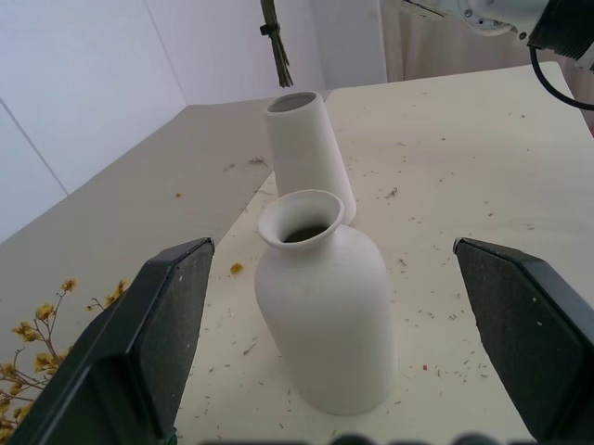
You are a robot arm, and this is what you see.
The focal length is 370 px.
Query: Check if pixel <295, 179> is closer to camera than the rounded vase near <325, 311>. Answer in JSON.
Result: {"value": false}
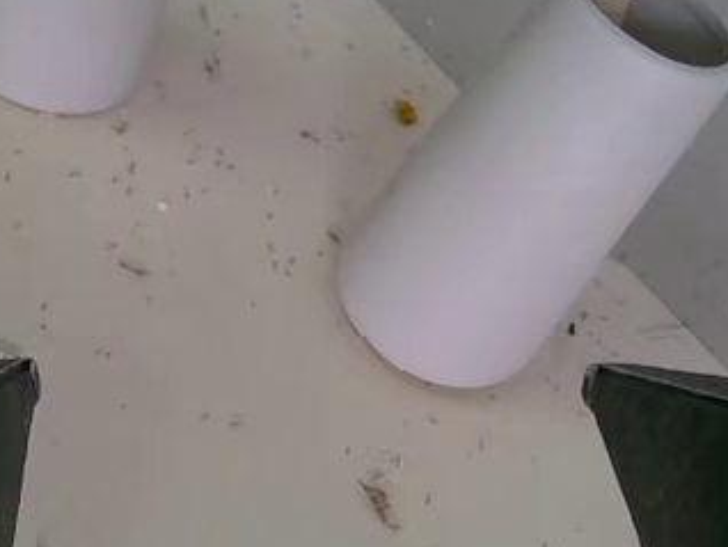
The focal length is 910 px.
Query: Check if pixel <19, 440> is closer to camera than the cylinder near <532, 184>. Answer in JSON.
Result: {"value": true}
